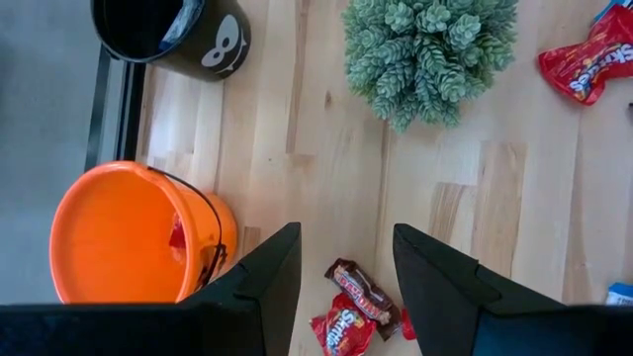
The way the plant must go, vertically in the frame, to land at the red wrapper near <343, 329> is down.
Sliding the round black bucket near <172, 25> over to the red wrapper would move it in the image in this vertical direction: down.
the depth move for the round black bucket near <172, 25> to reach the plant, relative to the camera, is closer
